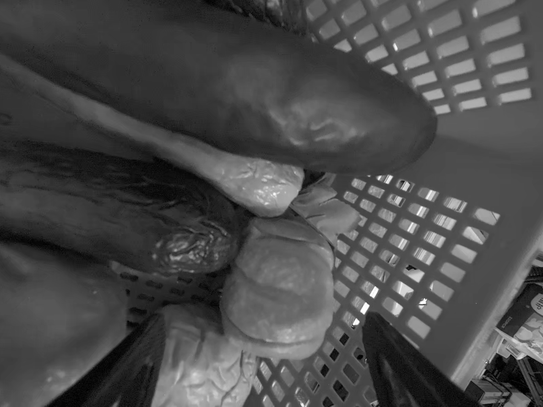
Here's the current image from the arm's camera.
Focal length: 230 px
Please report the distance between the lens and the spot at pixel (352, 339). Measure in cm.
13.5
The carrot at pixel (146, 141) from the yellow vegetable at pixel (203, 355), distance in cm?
9.7
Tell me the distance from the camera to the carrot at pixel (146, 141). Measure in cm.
8.9
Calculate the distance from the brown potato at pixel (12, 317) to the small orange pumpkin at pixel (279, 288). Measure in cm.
9.2
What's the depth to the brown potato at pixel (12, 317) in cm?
7.1
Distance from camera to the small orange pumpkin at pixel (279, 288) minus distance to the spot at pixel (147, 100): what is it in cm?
4.5
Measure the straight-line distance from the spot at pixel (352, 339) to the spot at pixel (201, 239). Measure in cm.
10.5
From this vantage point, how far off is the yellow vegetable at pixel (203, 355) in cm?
11.3
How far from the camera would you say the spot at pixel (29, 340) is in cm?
7.1
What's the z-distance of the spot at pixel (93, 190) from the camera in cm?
7.7
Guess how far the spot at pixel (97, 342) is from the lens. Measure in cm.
8.6
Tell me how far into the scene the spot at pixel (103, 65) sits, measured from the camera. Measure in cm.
5.4
